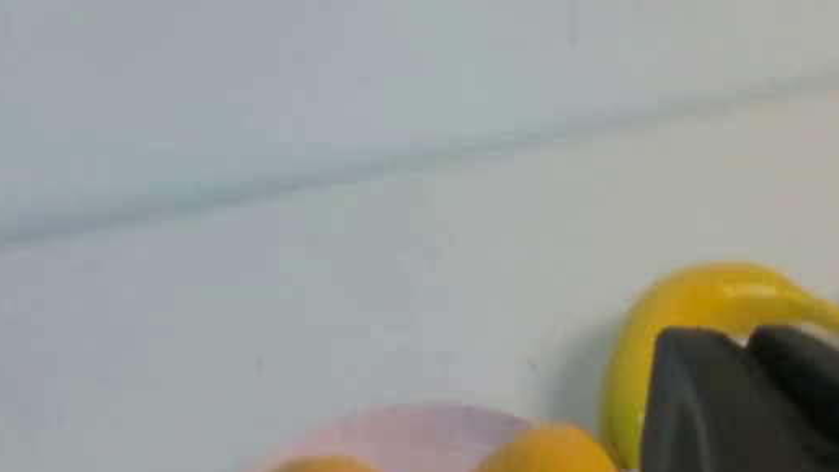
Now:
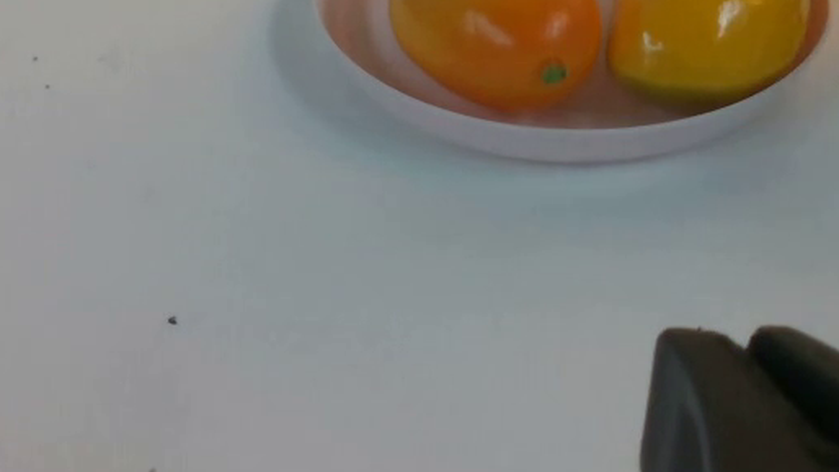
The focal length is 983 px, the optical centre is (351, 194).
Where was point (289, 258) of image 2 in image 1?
out of view
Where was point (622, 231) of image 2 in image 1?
out of view
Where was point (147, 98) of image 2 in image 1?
out of view
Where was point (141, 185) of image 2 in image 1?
out of view
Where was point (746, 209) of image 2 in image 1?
out of view
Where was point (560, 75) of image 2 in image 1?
out of view
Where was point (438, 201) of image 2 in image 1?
out of view
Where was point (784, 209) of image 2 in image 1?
out of view
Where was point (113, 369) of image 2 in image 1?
out of view
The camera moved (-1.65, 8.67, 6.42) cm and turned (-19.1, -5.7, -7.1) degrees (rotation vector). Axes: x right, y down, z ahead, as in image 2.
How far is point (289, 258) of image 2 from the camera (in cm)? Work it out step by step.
Same point in image 1: out of view, so can't triangulate
Depth ≈ 30.1 cm
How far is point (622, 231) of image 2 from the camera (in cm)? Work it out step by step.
Same point in image 1: out of view, so can't triangulate
Depth ≈ 29.9 cm
